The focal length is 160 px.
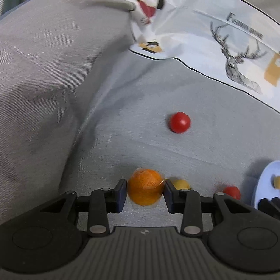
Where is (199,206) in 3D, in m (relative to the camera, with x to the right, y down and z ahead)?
(0.032, 0.036, 0.078)

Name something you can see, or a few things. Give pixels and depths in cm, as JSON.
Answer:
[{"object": "grey cloth", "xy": [204, 138], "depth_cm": 25.4}, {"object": "orange", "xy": [145, 187], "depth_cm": 13.7}]

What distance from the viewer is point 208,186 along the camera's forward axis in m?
0.221

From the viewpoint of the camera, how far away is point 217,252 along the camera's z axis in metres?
0.042

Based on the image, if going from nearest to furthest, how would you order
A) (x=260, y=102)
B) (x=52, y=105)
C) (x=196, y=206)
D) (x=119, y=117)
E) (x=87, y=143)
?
(x=196, y=206), (x=52, y=105), (x=87, y=143), (x=119, y=117), (x=260, y=102)

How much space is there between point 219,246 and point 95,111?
252mm

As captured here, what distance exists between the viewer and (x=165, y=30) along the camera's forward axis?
1.211ft

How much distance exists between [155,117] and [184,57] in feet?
0.605

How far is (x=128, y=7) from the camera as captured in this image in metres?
0.196

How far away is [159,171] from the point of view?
0.221 metres

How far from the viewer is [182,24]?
1.129 ft

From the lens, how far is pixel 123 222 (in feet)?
0.609

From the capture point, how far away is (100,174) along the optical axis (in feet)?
0.682

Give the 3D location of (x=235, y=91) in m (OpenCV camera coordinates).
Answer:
(0.224, -0.116, 0.319)

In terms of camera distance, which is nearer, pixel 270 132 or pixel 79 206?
pixel 79 206

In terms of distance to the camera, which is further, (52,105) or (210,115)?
(210,115)

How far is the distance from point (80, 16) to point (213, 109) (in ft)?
0.887

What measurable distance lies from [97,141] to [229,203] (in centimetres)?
19.1
